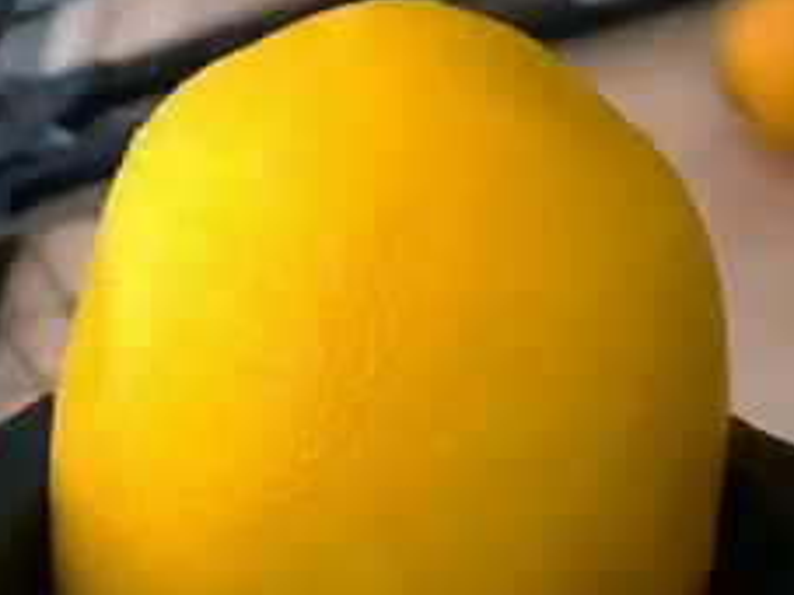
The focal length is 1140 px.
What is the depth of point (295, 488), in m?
0.073
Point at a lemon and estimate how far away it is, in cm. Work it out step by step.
Position in the image: (390, 421)
Endpoints: (54, 439), (722, 439)
Size in the image = 722 - 54 = 668 px
True size ~ 4.7 cm
Distance = focal length * true size / size in the image = 1140 * 4.7 / 668 = 8.0 cm
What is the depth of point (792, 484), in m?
0.083
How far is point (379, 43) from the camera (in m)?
0.084
